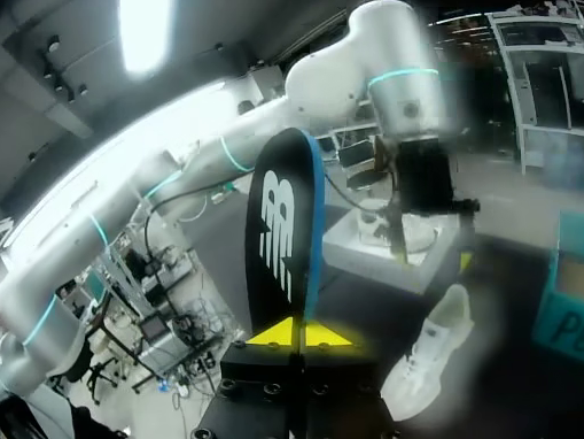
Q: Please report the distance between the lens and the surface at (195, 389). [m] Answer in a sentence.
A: That's 1.41 metres.
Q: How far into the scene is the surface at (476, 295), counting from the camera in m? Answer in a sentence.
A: I'd say 0.44 metres.
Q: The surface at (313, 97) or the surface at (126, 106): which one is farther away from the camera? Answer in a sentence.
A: It would be the surface at (126, 106).
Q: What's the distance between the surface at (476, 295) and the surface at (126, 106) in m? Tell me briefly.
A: Around 5.22 metres, point to point.
